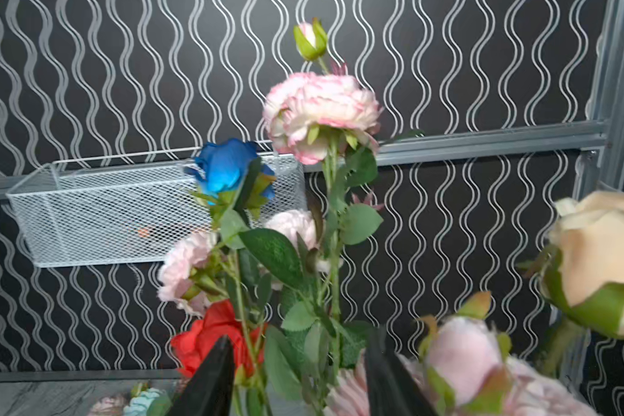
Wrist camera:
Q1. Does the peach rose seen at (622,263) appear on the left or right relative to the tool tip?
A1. I'd say right.

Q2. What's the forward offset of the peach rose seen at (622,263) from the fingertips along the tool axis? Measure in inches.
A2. That'd be 1.3 inches.

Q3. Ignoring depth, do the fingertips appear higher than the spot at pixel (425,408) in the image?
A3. Yes.

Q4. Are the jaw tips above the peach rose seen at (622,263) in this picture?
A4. No.

